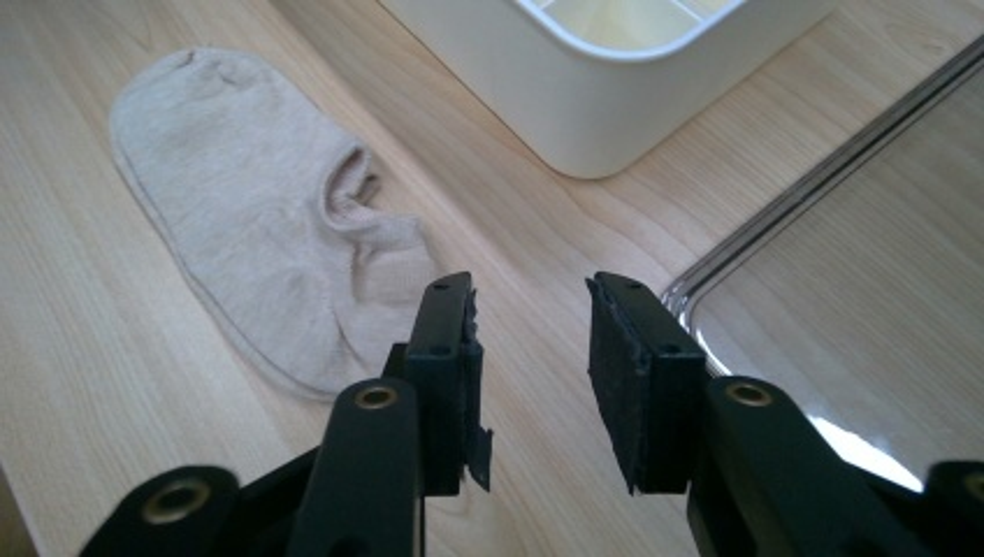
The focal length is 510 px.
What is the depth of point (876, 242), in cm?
20.3
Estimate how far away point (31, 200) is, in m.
0.22
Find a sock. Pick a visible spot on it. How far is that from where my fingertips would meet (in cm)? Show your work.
Where the fingertips would meet: pixel (531, 307), depth ~ 11.2 cm
Sock: pixel (263, 261), depth ~ 20.4 cm
Ahead = object depth - fingertip depth = 20.4 - 11.2 = 9.2 cm
Right of the fingertips ~ -10.1 cm
Down from the fingertips ~ -1.3 cm
Distance = sqrt(ahead**2 + right**2 + down**2) = sqrt(9.2**2 + (-10.1)**2 + (-1.3)**2) = 13.7 cm
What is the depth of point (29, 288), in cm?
20.2
